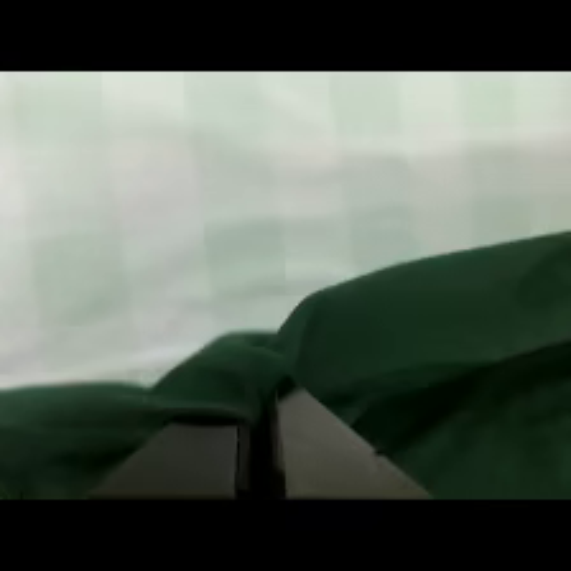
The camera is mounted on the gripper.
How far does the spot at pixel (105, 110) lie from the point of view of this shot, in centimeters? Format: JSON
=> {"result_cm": 28.8}
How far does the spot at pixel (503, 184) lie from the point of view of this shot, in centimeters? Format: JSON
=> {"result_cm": 36.3}
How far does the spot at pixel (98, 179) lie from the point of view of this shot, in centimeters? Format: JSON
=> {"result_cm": 28.5}
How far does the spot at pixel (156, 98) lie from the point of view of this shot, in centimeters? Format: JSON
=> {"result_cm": 29.6}
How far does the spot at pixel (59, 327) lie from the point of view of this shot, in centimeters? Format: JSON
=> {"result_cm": 27.5}
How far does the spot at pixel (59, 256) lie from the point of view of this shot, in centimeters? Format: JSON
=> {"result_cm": 27.7}
